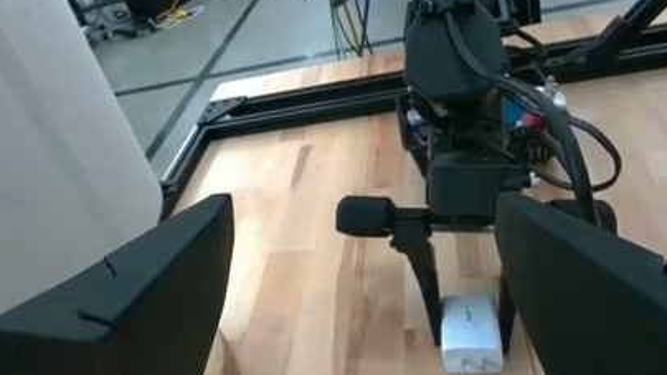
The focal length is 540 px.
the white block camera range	0.352m
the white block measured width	0.037m
